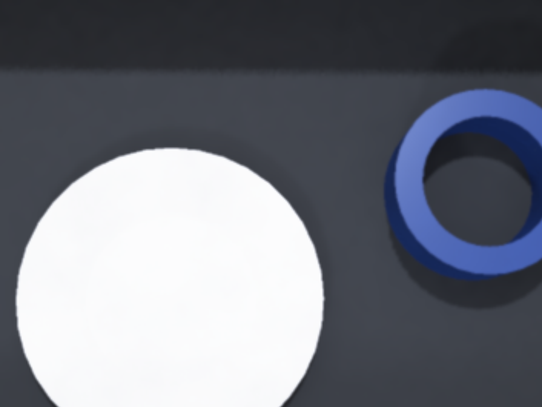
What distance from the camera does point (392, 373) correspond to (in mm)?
724

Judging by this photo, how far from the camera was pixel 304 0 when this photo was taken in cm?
75.3

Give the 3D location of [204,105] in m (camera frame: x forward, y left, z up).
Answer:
(0.741, 0.040, 0.060)

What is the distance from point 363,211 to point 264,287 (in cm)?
7.7

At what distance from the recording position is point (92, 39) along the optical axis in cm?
74.3

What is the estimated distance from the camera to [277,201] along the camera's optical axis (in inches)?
28.36

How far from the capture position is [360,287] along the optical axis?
730 mm

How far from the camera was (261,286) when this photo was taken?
2.369 feet

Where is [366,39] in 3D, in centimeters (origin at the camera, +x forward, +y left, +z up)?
(75.2, -5.9, 10.2)

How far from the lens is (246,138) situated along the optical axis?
2.426ft

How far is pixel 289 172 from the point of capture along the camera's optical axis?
0.738 m

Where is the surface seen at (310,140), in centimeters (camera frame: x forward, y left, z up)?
(74.1, -2.4, 3.8)

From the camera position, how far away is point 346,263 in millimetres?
732
